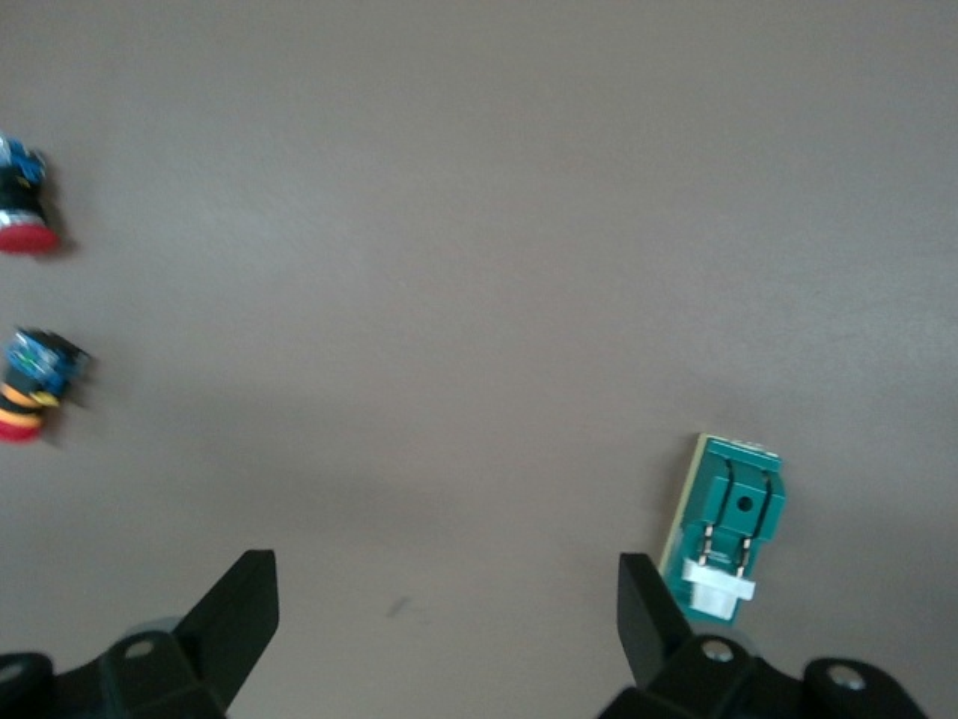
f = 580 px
remaining end effector advance to the red cap near <18, 238>? Answer: 9.7 inches
Which way, and how far, should the hand shift sideways to be centered on the red cap near <18, 238>? Answer: Left 12.3 inches
Is the red cap near <18, 238> higher or lower than the gripper's aim point in the wrist camera, and by what distance? Answer: Up 5.1 inches
